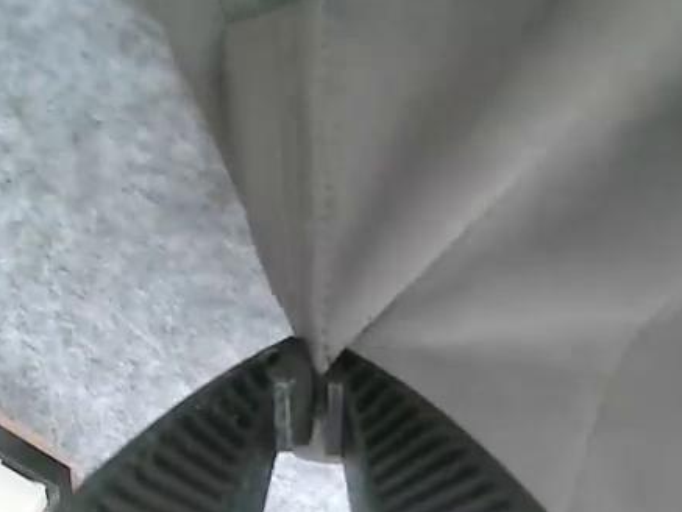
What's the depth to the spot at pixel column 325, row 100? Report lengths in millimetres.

124 millimetres

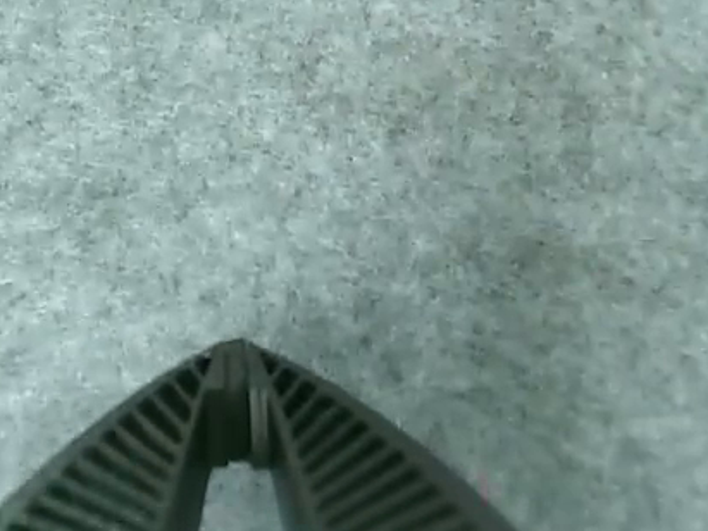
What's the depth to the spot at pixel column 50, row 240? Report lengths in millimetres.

155 millimetres

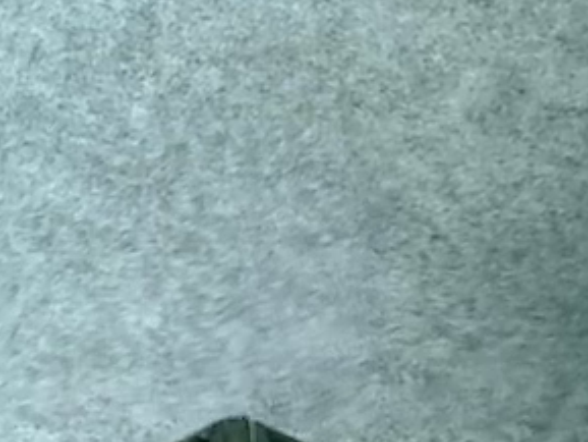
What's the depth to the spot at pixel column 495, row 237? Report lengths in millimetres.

245 millimetres

